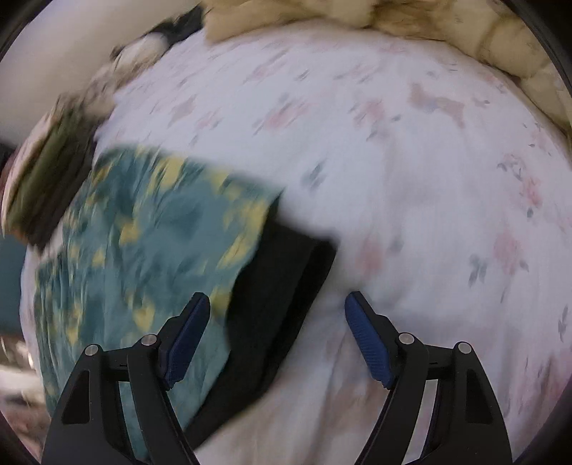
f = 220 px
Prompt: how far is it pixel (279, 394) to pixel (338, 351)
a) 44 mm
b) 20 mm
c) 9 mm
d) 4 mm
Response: a) 44 mm

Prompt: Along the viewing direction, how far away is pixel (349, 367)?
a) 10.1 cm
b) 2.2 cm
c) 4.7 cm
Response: a) 10.1 cm

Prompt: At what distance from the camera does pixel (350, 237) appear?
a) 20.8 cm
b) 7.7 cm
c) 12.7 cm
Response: c) 12.7 cm

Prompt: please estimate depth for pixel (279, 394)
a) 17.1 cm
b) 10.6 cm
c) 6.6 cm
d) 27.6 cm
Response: b) 10.6 cm

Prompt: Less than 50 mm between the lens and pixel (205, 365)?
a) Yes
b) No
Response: b) No

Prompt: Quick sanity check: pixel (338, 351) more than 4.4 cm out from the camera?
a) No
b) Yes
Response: b) Yes

